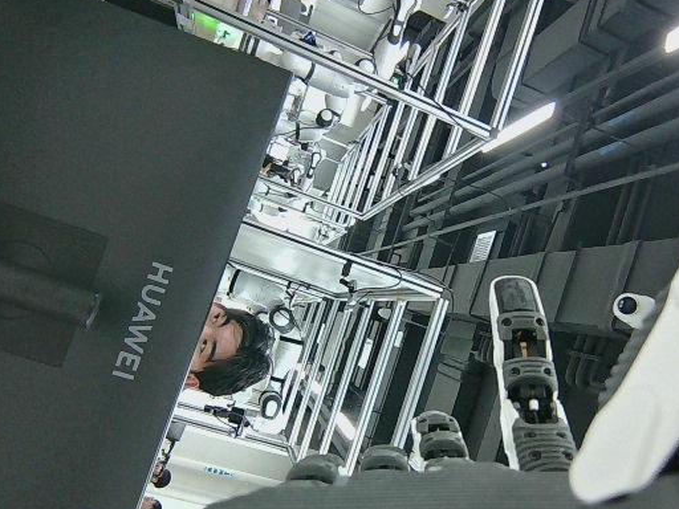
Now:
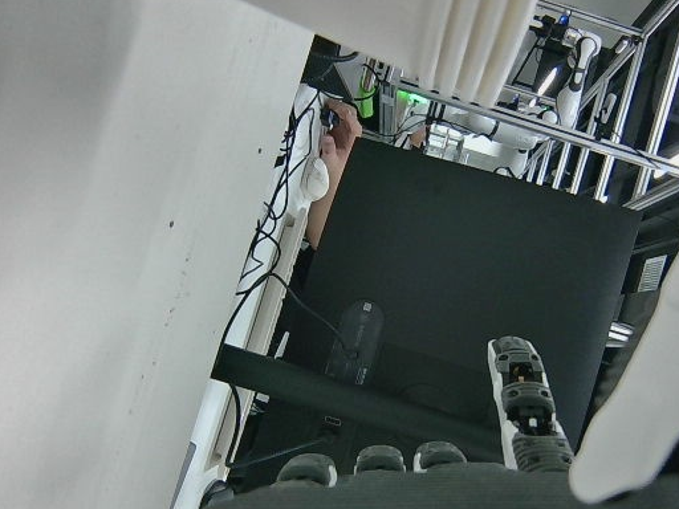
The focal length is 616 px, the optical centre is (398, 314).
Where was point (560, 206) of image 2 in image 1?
[199, 55]
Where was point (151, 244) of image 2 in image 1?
out of view
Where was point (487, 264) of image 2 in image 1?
[108, 111]
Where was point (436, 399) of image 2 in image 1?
[34, 261]
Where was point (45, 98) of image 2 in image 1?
out of view
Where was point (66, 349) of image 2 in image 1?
out of view
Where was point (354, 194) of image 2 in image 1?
out of view
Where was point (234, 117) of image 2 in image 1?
out of view
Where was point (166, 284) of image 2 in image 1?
out of view
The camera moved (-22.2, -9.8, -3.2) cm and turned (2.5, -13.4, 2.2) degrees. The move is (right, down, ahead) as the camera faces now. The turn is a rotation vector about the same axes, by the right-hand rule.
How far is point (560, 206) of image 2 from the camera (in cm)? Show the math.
Match in image 1: (199, 55)
Lens distortion: small
Corrected for the turn = (199, 55) rotated by (-2.5, 13.4, -2.2) degrees = (343, 102)
Disparity in x = 343 - 560 = -217 px
Pixels from centre = 343 - 398 = -55 px
Depth = (focal length * move right - pixels from centre * move ahead) / disparity = (616 * (-22.2) - (-55) * (-3.2)) / (-217) = (-13675.2 - 176) / (-217) = -13851.2 / (-217) = 63.8 cm
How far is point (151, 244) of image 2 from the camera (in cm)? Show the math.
Match in image 1: out of view, so can't triangulate
Depth ≈ 28.0 cm
